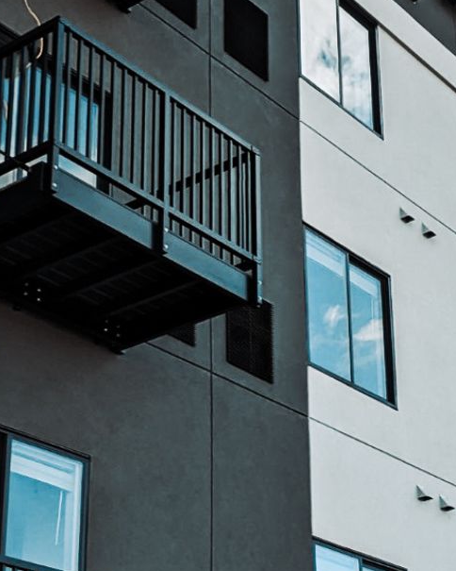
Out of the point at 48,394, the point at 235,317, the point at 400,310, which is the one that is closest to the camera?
the point at 48,394

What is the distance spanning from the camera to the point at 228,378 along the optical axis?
13945 millimetres

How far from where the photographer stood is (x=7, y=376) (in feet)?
38.5

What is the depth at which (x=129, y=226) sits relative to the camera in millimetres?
11388

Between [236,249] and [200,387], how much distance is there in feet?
5.55

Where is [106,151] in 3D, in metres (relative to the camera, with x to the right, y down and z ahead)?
(-0.99, -1.10, 11.88)

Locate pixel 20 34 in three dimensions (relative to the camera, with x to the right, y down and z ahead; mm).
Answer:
(-1864, -2257, 13160)

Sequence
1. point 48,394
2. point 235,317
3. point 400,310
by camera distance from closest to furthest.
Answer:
point 48,394 < point 235,317 < point 400,310

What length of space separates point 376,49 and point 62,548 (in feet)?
30.6

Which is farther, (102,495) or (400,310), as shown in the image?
(400,310)

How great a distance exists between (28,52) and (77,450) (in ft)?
11.1

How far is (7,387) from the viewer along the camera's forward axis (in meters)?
11.7

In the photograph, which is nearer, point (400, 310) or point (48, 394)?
point (48, 394)

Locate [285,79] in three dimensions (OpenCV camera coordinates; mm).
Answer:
(678, -2366, 16451)

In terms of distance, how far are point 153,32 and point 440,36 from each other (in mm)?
6554

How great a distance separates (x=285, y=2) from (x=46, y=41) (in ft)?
17.6

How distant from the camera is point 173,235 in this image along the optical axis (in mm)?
11761

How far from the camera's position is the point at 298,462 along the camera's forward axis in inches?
568

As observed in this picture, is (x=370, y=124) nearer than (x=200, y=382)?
No

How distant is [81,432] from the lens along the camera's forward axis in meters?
12.1

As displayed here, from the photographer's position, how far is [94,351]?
12610 mm

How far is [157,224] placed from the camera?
11693mm

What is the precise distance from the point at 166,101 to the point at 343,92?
5433 mm
